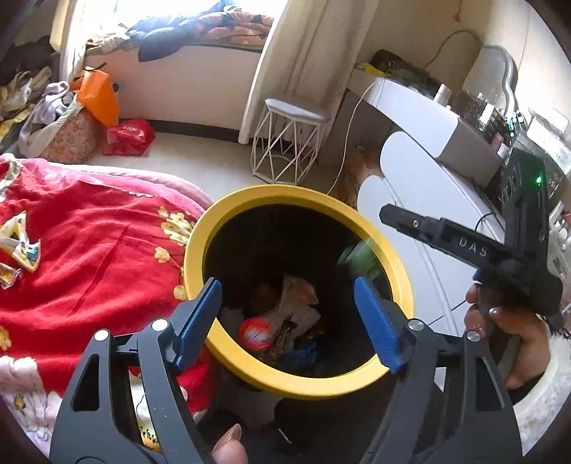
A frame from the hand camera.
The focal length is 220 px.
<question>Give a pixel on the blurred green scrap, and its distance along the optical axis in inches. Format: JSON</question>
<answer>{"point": [360, 255], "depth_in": 12.7}</answer>
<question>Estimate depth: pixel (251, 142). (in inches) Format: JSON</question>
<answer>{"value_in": 49.2}</answer>
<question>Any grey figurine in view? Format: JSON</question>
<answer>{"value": false}</answer>
